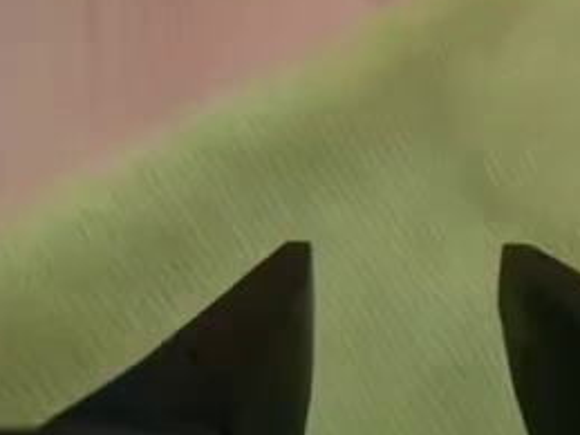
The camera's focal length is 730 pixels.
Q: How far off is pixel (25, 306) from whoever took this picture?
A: Estimated at 143 millimeters.
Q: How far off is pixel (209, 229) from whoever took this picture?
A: Estimated at 146 millimeters.
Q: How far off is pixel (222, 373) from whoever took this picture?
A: Estimated at 70 millimeters.
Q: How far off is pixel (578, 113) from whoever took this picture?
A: Estimated at 150 millimeters.
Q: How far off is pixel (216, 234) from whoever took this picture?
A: Estimated at 146 millimeters.
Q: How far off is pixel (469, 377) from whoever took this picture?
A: Estimated at 141 millimeters.
